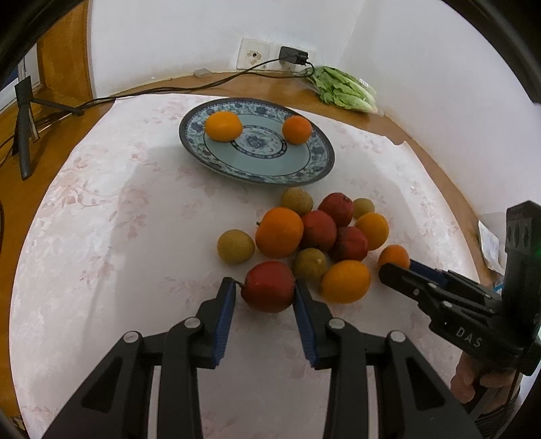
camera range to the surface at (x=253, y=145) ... 8.5 in.
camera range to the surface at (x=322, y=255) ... 5.5 in.
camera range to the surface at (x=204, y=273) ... 5.3 in.
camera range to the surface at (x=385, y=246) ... 7.5 in.
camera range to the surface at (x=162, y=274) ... 5.0 in.
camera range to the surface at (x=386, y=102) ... 19.4 in.
